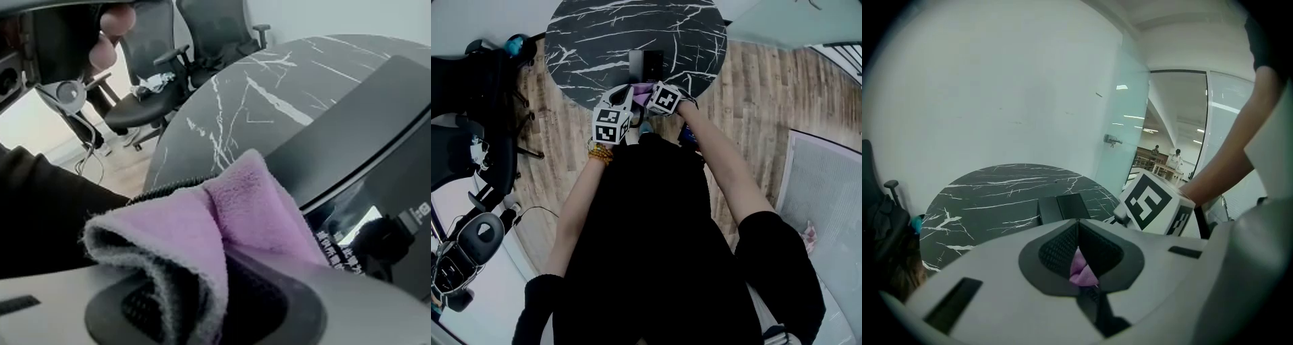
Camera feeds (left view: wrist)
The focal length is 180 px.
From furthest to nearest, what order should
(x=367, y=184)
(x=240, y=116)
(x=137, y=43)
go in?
(x=137, y=43), (x=240, y=116), (x=367, y=184)

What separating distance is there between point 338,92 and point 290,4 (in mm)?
939

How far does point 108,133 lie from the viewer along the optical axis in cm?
171.7

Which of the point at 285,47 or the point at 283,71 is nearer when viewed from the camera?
the point at 283,71

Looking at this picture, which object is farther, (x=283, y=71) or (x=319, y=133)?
(x=283, y=71)

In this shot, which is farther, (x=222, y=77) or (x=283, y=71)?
(x=222, y=77)

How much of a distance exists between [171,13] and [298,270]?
1.414 m

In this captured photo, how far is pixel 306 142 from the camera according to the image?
0.111m

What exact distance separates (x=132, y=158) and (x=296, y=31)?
146.5cm

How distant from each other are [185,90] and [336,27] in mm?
883

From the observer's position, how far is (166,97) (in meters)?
1.004

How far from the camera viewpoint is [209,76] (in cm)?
102.7

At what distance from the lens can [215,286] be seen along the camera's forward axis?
0.261ft

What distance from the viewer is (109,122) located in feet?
3.428

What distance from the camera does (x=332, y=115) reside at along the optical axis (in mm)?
105

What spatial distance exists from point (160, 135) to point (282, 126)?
1223 mm

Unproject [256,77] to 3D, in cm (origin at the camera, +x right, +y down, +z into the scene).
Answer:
(7.9, -17.7, 31.6)

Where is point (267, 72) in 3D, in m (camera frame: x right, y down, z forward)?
(0.102, -0.190, 0.318)

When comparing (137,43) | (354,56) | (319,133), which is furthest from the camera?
(137,43)

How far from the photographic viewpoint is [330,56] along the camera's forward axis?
1.014 feet

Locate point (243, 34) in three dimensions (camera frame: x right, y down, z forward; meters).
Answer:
(0.214, -1.002, 1.137)

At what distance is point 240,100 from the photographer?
27.7 cm

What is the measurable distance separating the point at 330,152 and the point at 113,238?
0.405 ft
